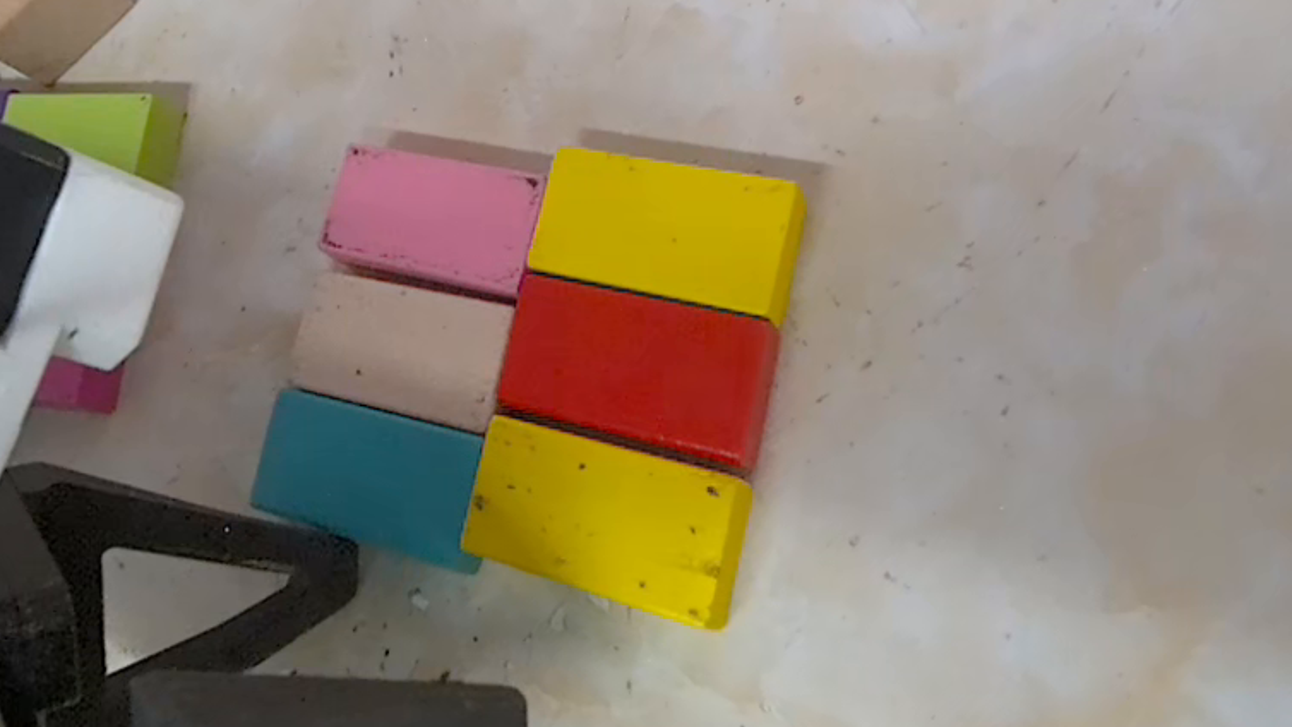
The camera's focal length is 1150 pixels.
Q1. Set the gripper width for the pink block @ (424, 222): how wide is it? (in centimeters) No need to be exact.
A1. 3 centimeters

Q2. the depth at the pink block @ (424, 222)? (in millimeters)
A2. 297 millimeters

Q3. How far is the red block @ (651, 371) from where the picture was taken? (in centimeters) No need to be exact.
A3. 26 centimeters

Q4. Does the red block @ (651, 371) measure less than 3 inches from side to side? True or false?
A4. true

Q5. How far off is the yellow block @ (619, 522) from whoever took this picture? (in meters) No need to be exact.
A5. 0.26 meters

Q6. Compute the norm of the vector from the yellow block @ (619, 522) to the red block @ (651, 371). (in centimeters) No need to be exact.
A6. 3 centimeters

